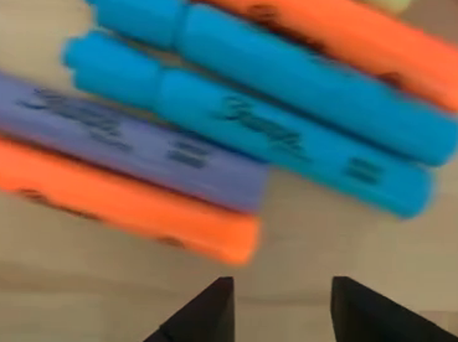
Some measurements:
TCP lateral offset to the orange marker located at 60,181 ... left: 6.7 cm
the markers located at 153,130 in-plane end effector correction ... left: 3.8 cm, up: 3.9 cm
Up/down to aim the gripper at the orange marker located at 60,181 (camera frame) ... up
